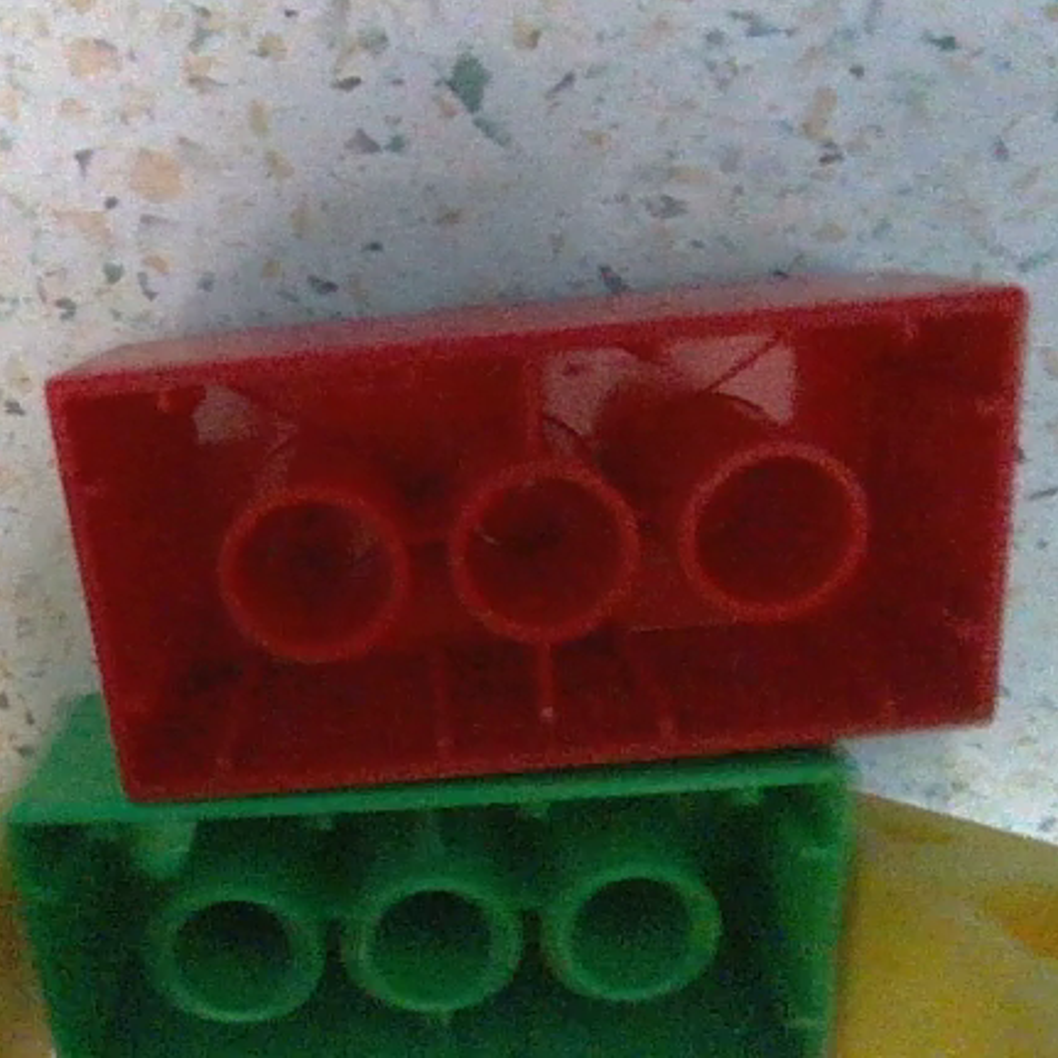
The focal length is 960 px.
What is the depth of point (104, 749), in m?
0.082
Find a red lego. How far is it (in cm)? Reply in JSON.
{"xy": [691, 519], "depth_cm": 6.6}
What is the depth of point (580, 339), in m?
0.063
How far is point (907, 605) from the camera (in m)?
0.076
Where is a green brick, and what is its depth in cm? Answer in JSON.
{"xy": [605, 911], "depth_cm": 8.1}
